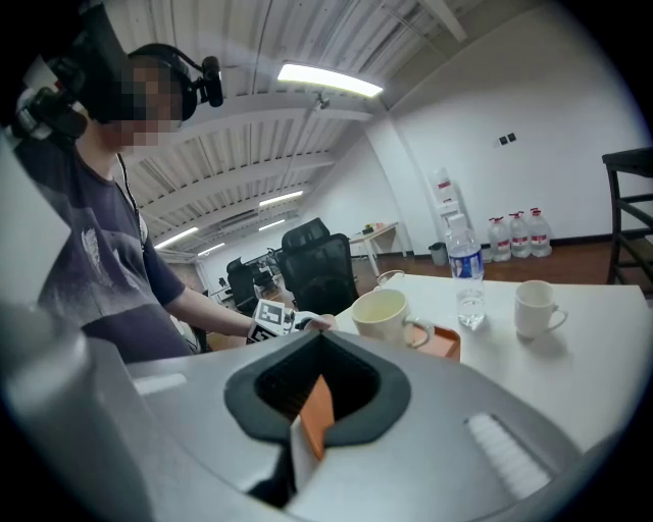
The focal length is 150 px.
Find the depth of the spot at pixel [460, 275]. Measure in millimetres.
227 millimetres.

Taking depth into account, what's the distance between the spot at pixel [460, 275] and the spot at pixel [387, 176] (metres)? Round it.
2.75 metres.

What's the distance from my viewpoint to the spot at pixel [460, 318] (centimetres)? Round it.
25 centimetres.

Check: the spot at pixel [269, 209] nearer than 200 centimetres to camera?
Nope.

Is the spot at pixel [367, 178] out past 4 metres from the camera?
Nope.

